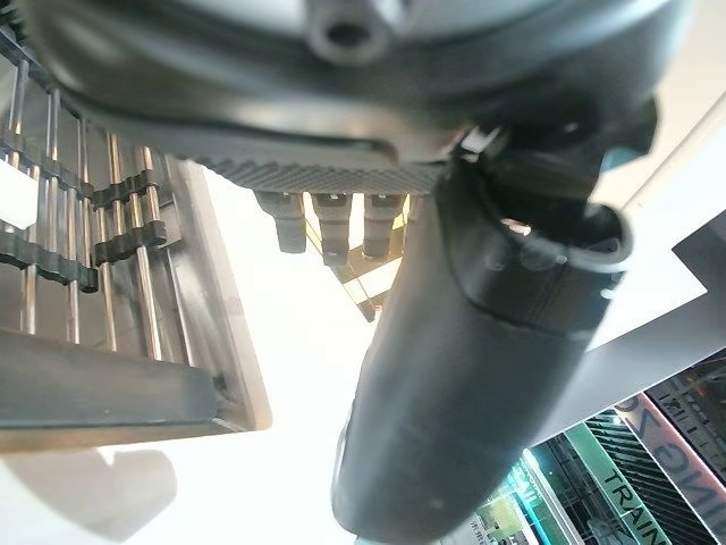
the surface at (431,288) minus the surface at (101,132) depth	-28.8 cm
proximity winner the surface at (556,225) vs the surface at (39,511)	the surface at (556,225)
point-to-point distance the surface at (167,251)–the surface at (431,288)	28.5 cm
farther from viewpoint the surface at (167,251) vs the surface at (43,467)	the surface at (167,251)
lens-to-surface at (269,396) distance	23.4 cm
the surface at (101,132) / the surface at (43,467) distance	38.5 cm
